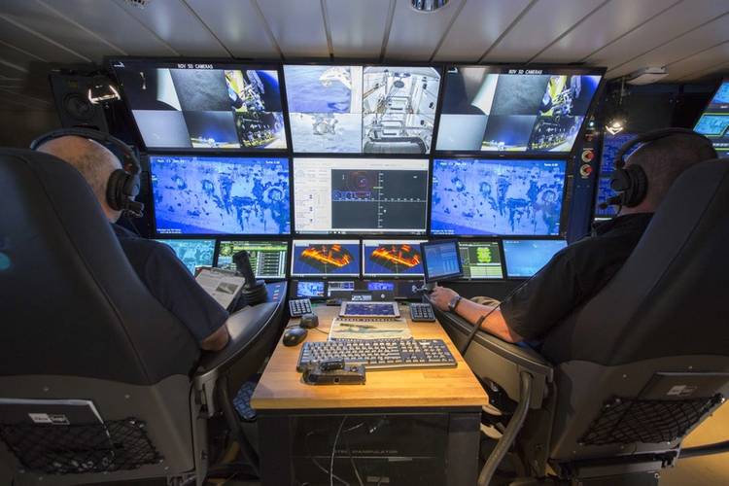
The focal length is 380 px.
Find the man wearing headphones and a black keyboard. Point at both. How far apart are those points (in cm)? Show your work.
Man wearing headphones: at (592, 249), depth: about 96.9 cm
Black keyboard: at (378, 353), depth: about 106.6 cm
Offset across the image: about 61.2 cm
Depth offset = 106.6 - 96.9 = 9.7 cm
Distance = sqrt(offset across the image^2 + depth offset^2) = sqrt(61.2^2 + 9.7^2) = 62.0 cm
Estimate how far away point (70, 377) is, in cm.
78.1
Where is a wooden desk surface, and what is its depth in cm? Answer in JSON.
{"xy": [377, 383], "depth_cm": 96.0}
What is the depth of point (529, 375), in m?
0.964
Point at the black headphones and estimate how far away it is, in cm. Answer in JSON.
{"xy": [118, 178], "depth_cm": 96.4}
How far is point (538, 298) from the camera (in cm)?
102.0
